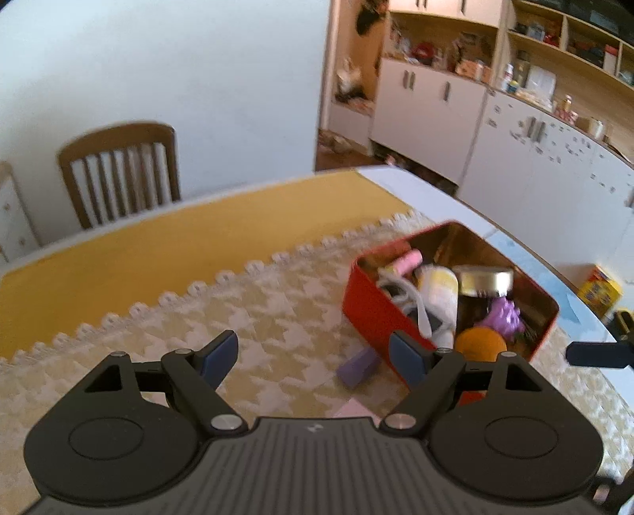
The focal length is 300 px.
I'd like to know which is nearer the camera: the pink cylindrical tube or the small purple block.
the small purple block
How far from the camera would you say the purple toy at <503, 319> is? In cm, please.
24.6 cm
